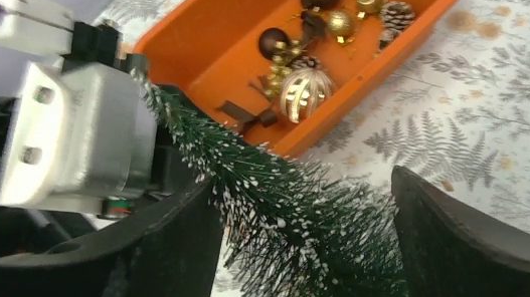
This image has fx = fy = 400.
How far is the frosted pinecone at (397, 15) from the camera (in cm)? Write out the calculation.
Real size: about 3.6 cm
Edges: (395, 29), (399, 2)
Size in pixels = sqrt((399 - 395)^2 + (29 - 2)^2) = 27 px
Distance from the camera = focal length * real size / size in pixels = 400 * 3.6 / 27 = 53.3 cm
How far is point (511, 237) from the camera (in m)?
0.080
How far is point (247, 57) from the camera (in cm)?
60.4
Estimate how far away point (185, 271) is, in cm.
10.1
